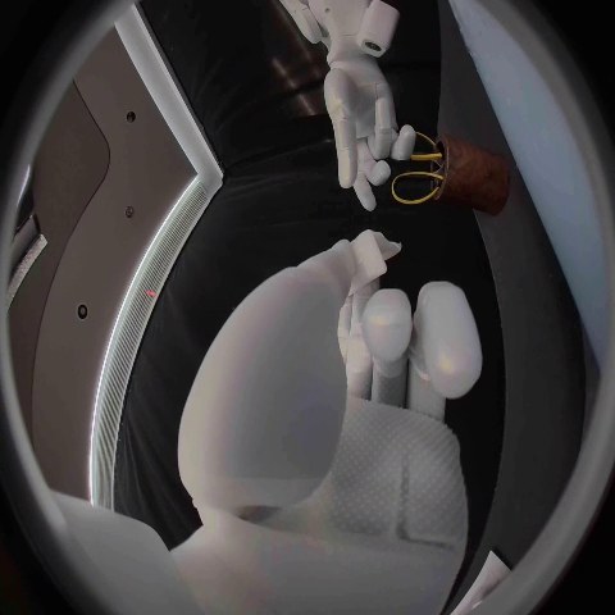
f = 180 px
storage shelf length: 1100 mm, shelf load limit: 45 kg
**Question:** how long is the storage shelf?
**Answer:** the storage shelf is 1100 mm long.

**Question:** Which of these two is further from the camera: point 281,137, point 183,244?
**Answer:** I'd go with point 183,244.

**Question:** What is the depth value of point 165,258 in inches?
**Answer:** Looks like 41.9 in.

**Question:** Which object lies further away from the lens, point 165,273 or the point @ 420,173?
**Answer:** It's point 165,273.

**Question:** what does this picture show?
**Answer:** a fisheye view from a robot's wrist shows its white hand in front, another white robot hand further off, and a brown container with yellow loops sticking out, all over a black surface.

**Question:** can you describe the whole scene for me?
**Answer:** a white robot hand with a textured palm fills the lower middle of a round fisheye view, and a second white robot hand reaches in from the top. a brown container holding something with yellow loops is near the second hand. the surface behind them is black, with a pale glowing strip along the left and a light blue area on the right.

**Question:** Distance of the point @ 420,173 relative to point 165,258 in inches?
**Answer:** Somewhere around 61.1 in.

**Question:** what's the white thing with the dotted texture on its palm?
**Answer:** it's a robot hand.

